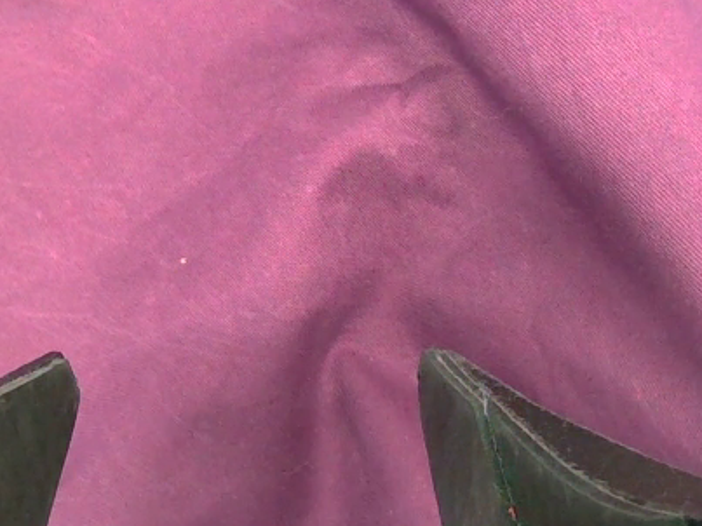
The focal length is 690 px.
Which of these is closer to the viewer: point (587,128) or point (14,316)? point (587,128)
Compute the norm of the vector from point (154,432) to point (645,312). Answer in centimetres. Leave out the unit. 14.6
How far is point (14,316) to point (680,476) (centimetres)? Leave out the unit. 20.4
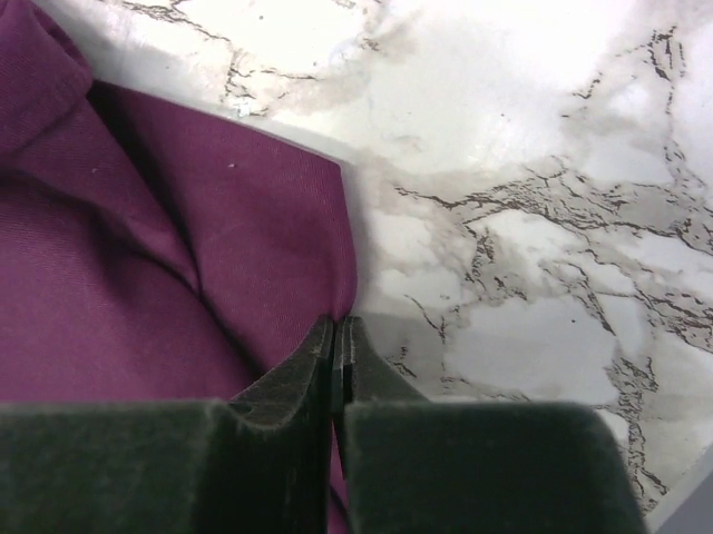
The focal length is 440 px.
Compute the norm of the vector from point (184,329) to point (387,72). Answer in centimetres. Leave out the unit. 10.5
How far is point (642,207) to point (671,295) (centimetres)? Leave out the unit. 3.0
